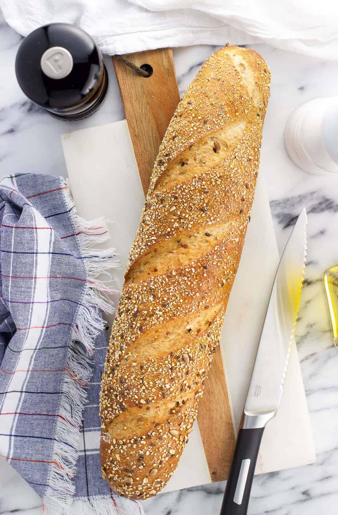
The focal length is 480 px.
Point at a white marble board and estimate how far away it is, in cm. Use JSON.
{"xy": [245, 308], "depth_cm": 43.1}
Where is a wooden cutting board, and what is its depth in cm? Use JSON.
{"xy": [146, 144], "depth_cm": 42.4}
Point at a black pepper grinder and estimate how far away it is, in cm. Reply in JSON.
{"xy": [62, 70], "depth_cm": 34.6}
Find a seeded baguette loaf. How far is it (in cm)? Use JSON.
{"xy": [181, 272], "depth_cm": 37.0}
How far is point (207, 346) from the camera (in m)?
0.384
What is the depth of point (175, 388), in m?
0.372
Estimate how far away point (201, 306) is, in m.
0.374
